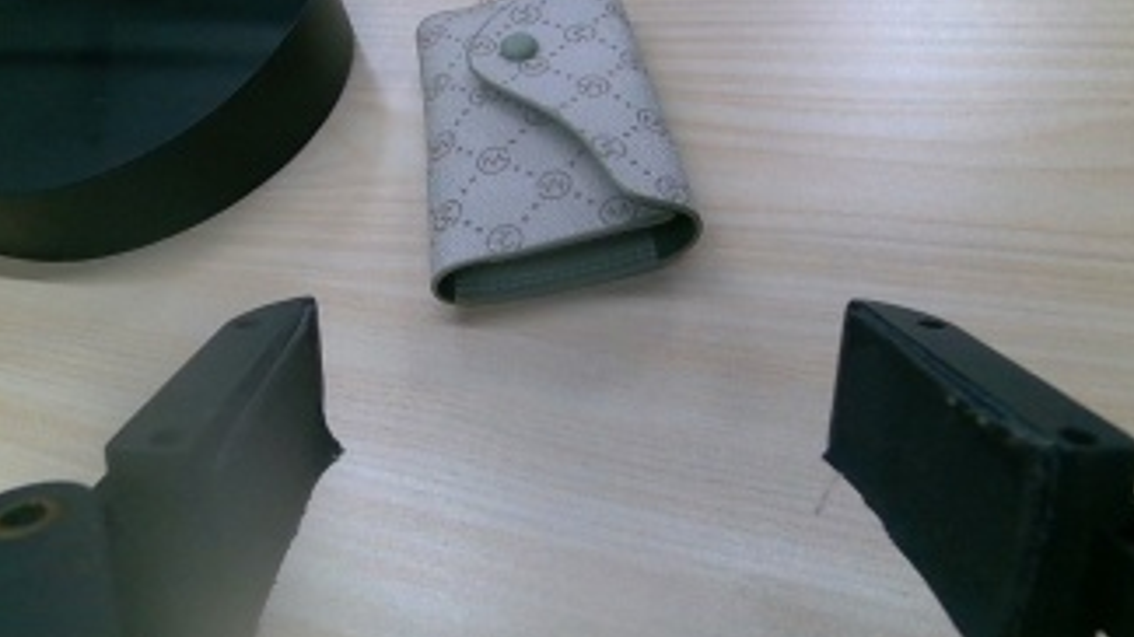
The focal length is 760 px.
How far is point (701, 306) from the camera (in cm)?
18.0
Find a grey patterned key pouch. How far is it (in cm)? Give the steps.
Position in the image: (558, 194)
Edge pixels: (429, 144), (655, 99)
Size in the image = sqrt((655 - 429)^2 + (144 - 99)^2) = 230 px
Real size: about 5.9 cm
Depth = focal length * real size / size in the image = 760 * 5.9 / 230 = 19.5 cm
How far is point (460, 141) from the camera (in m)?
0.197
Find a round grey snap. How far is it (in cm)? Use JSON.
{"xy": [519, 43], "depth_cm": 20.4}
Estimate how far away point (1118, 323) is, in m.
0.158
